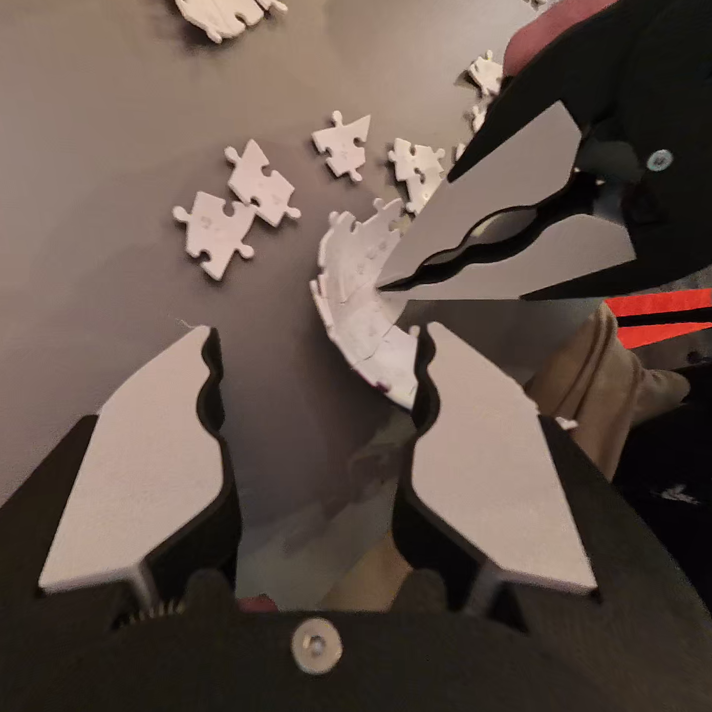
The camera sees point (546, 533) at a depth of 7 centimetres.
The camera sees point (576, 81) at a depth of 13 centimetres.
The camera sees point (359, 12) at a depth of 23 centimetres.
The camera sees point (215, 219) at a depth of 16 centimetres.
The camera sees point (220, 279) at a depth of 17 centimetres.
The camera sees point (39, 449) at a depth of 12 centimetres.
